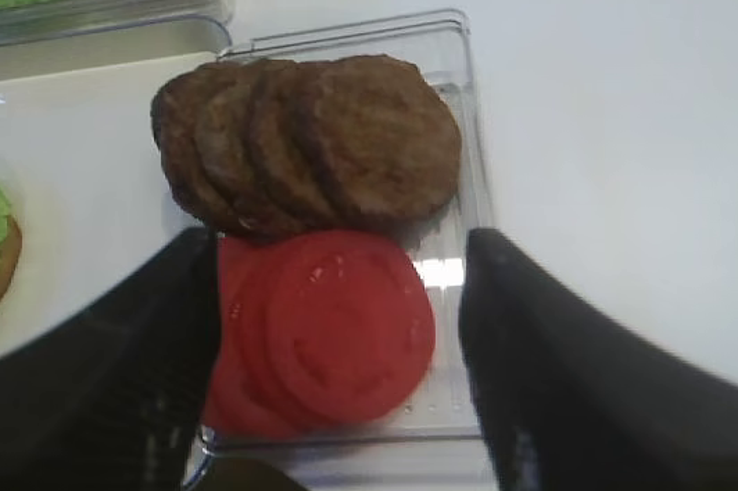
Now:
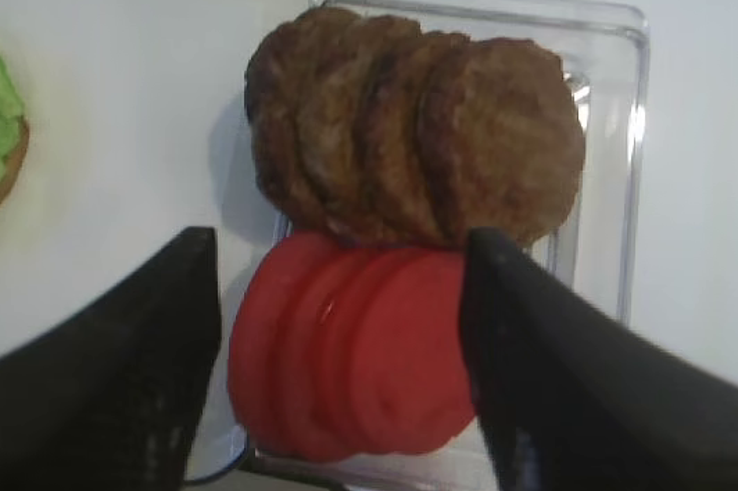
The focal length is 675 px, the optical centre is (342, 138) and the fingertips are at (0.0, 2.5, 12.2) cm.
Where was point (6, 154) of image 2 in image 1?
out of view
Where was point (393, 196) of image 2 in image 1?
[280, 181]
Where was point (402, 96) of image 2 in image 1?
[276, 104]
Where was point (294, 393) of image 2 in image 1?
[228, 369]
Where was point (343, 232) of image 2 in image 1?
[253, 227]
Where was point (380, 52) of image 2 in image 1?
[259, 80]
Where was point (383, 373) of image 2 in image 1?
[305, 341]
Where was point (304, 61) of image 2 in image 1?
[196, 96]
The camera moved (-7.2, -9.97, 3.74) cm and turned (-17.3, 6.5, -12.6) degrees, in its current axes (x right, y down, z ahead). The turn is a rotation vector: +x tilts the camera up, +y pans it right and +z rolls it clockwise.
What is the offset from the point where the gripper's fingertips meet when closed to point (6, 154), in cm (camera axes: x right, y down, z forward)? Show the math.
Match in image 1: out of view, so can't triangulate
Depth by eye: about 29.3 cm
Right of the camera: about -14.4 cm
Down from the camera: about 0.7 cm
From the fingertips = (right, down, depth) - fingertips = (-14.4, 0.7, 29.3) - (0.0, 2.5, 12.2) = (-14.4, -1.8, 17.1) cm
Between the fingers? no
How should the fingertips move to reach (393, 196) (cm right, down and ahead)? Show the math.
Match in image 1: (280, 181)
Lens distortion: small
Corrected for the turn = (280, 181) rotated by (17.3, -6.5, 12.6) degrees = (213, -50)
Shift in y = -50 - 196 = -246 px
Pixels from centre = -50 - 138 = -188 px
Depth = (focal length * move down - pixels from centre * move ahead) / shift = (675 * (-9.97) - (-188) * 3.74) / (-246) = (-6729.75 - (-703.12)) / (-246) = -6026.63 / (-246) = 24.5 cm
Right of the camera = (x - centre x) * depth / focal length = (393 - 342) * 24.5 / 675 = 1.9 cm
Down from the camera = (y - centre y) * depth / focal length = (196 - 138) * 24.5 / 675 = 2.1 cm
From the fingertips = (right, down, depth) - fingertips = (1.9, 2.1, 24.5) - (0.0, 2.5, 12.2) = (1.9, -0.4, 12.3) cm
Between the fingers? no
